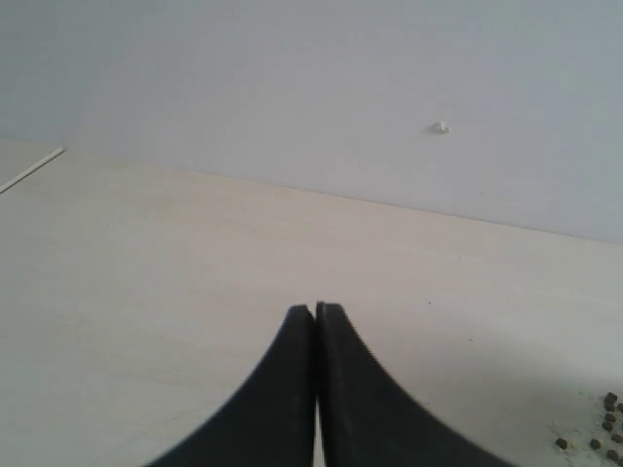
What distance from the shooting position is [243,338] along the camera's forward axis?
41.4 centimetres

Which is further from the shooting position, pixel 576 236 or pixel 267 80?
pixel 576 236

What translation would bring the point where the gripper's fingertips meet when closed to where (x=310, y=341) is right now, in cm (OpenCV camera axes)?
(-0.2, -0.6, -2.4)

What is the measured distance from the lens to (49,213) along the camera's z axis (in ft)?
1.770

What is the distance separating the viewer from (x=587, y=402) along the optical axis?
1.349 feet

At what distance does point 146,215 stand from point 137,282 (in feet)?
0.426

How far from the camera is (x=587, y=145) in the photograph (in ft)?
2.074

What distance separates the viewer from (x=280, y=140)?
0.657 m

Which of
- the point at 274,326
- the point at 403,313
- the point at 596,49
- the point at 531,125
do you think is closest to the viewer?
the point at 274,326

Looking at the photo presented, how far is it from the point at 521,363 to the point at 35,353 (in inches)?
16.10

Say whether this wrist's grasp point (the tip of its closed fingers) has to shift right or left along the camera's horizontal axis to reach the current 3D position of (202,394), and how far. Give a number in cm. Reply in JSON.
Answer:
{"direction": "left", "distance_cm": 8.1}

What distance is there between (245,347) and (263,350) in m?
0.015

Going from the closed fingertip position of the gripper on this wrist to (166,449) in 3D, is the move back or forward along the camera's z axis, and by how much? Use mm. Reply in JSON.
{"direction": "forward", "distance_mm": 196}

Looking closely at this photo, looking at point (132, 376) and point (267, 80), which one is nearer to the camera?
point (132, 376)

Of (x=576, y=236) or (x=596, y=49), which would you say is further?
(x=576, y=236)

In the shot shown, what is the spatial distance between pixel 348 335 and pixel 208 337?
33.4 centimetres

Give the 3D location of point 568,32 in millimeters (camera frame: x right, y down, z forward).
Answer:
(300, -208, 563)

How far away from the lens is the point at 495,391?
0.405 metres

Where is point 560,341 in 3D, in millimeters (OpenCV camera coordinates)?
(248, 129, 479)

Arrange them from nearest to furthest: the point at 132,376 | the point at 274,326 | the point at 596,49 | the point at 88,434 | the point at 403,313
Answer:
the point at 88,434, the point at 132,376, the point at 274,326, the point at 403,313, the point at 596,49

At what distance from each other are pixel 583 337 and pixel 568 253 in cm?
19.0

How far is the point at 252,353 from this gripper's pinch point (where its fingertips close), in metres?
0.297

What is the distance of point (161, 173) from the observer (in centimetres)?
67.4

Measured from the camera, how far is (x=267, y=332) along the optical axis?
0.425m

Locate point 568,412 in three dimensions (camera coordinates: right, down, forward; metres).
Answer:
(0.213, 0.165, 0.398)

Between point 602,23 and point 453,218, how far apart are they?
0.967 ft

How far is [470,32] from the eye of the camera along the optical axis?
0.569 metres
